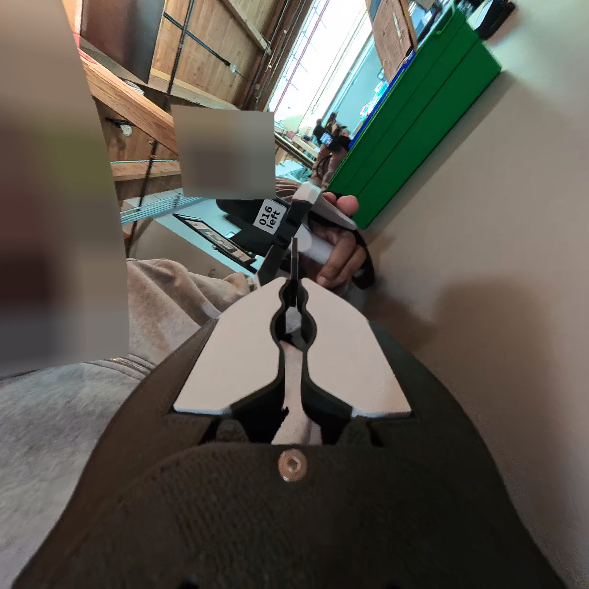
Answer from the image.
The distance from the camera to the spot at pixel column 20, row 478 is 17.1 cm.
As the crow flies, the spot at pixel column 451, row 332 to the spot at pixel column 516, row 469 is 7.4 cm.
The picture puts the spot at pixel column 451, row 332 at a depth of 14.9 cm.
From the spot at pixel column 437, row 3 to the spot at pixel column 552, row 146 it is 480.6 cm.
